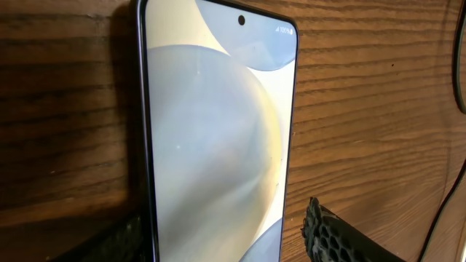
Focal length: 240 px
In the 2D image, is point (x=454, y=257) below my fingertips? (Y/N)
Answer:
Y
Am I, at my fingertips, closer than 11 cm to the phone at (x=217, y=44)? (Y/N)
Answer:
Y
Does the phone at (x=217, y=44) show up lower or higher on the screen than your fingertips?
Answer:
higher
